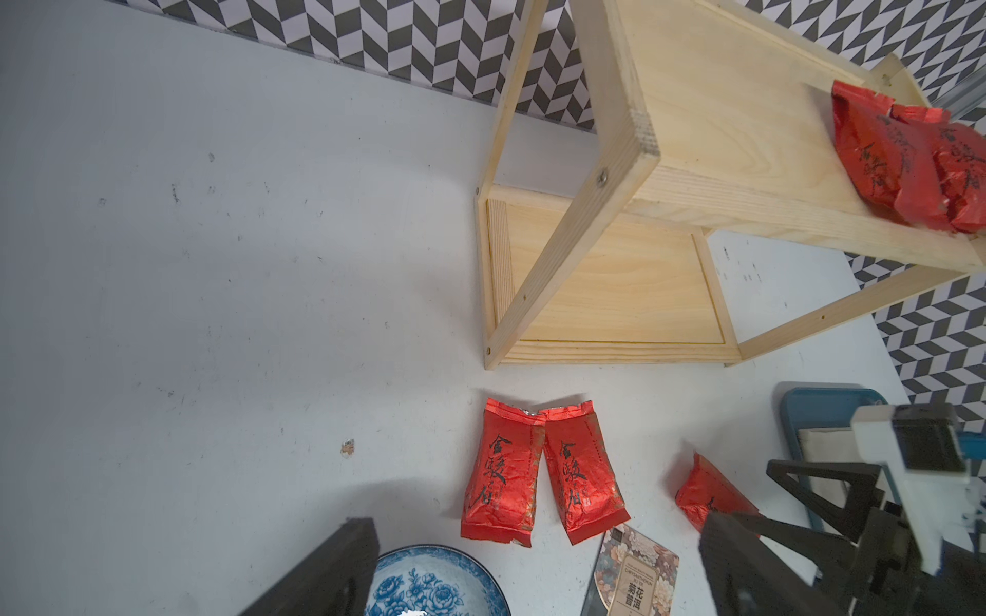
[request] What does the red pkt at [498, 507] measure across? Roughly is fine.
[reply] 5 centimeters.
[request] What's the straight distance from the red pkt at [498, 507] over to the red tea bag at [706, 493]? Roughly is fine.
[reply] 21 centimeters.
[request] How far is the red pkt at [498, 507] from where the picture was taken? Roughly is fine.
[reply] 26 centimeters.
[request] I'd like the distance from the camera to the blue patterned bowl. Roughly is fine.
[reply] 24 centimeters.
